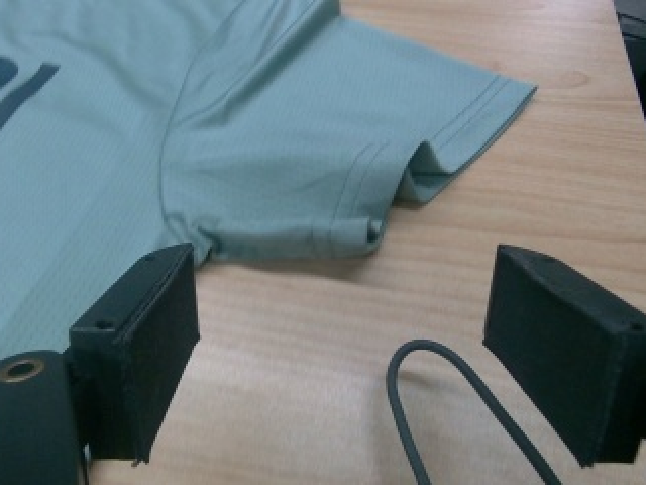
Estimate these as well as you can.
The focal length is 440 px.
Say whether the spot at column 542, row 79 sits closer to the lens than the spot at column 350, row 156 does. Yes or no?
No
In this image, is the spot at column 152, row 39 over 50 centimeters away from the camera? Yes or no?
No
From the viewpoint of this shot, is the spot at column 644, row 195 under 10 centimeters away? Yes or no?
No
